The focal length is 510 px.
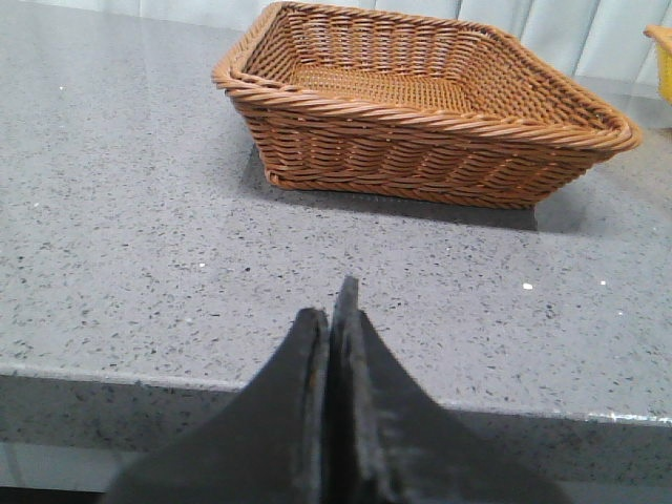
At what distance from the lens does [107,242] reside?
0.244 meters

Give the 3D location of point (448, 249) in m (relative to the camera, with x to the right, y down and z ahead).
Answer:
(0.060, 0.011, 0.278)

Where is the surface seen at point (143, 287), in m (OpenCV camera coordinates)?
(-0.082, 0.025, 0.220)

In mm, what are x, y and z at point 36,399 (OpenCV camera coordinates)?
(-104, 59, 179)

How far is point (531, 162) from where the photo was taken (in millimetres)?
283

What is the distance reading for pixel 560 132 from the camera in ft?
0.869

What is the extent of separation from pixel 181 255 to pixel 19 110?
0.726 ft

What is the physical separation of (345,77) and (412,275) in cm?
32.6

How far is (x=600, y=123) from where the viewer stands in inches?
12.31

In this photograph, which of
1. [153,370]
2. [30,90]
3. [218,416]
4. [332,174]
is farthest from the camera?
[30,90]

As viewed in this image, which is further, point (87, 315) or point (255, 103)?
point (255, 103)

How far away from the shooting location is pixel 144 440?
18.9 centimetres

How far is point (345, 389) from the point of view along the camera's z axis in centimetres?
8.3

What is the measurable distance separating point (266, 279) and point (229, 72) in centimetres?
11.8

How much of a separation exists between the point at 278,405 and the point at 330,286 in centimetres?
16.8

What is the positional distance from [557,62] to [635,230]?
510 mm

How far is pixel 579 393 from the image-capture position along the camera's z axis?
0.653ft

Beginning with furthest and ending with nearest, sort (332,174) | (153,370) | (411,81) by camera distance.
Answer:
(411,81), (332,174), (153,370)

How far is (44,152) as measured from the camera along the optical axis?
1.041 feet

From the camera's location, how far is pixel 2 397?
7.00 inches

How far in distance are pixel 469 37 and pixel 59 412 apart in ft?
1.671

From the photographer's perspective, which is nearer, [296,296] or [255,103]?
[296,296]

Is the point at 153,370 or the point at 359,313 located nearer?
the point at 359,313
